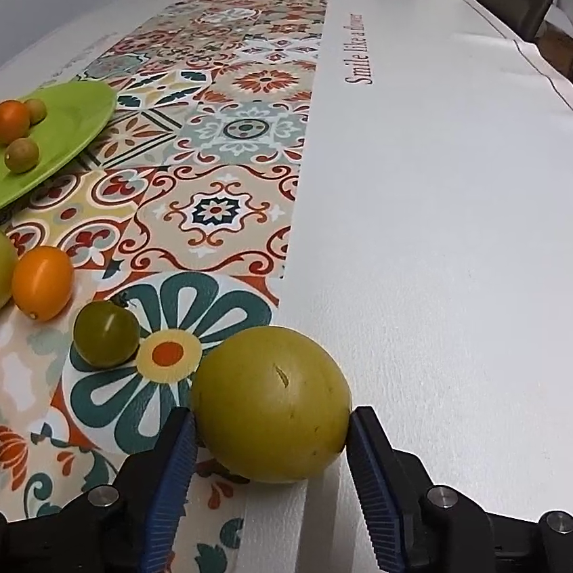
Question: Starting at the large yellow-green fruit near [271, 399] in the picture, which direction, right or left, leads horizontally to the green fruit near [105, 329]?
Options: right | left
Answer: left

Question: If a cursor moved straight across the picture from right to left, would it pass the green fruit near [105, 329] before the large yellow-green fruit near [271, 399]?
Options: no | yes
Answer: no

